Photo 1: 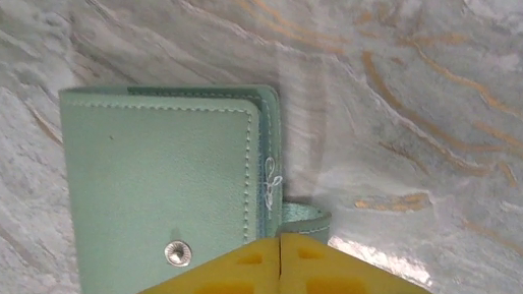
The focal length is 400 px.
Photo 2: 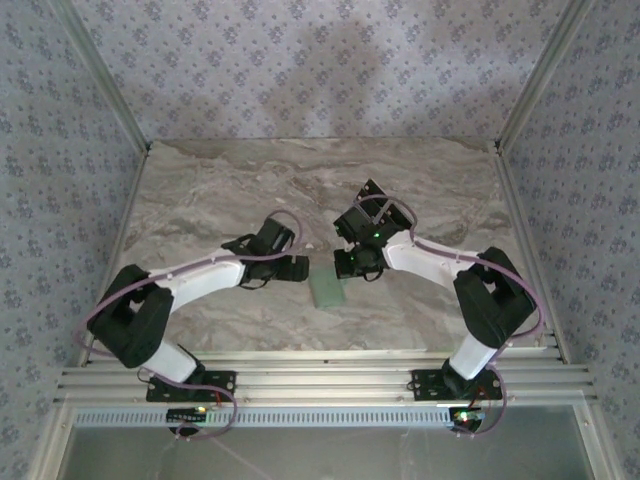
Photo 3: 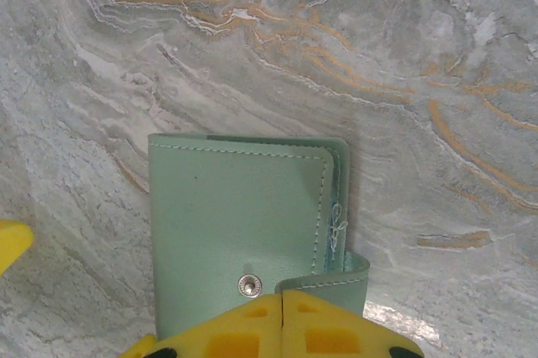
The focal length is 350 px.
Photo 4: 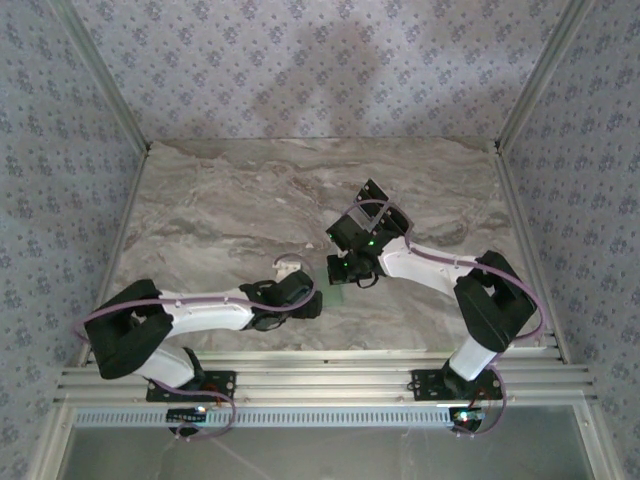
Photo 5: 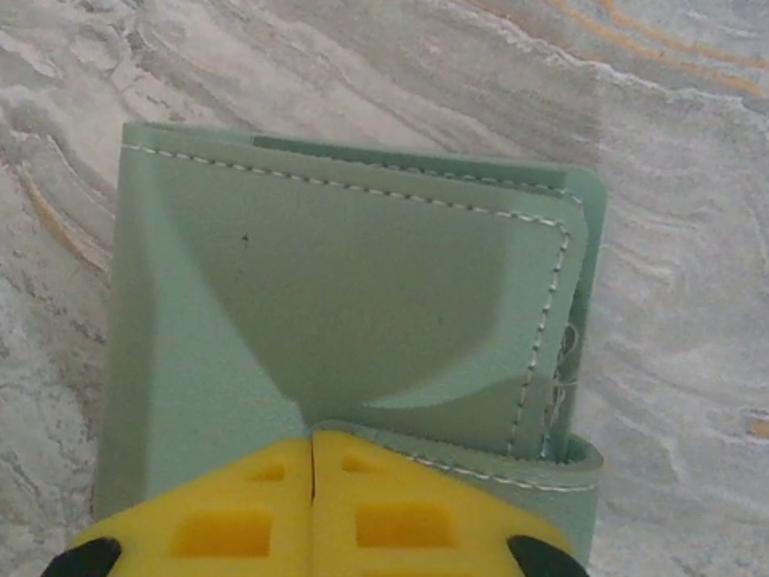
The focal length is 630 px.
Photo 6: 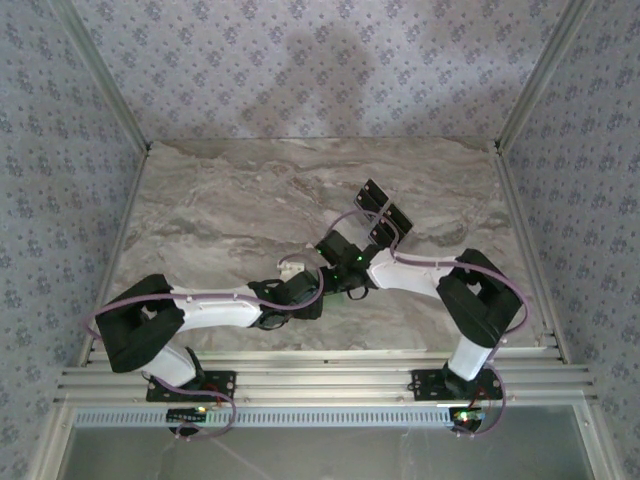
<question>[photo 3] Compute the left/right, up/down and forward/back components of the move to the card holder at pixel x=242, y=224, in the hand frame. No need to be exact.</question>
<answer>Left 13 mm, up 5 mm, forward 35 mm</answer>
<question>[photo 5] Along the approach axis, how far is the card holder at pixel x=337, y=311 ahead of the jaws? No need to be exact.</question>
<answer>10 mm</answer>
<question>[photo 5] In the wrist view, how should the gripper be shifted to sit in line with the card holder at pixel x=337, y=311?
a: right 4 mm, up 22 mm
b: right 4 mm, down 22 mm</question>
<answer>a</answer>
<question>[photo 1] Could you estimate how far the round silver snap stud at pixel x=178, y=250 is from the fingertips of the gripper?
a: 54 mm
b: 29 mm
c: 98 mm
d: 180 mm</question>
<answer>a</answer>
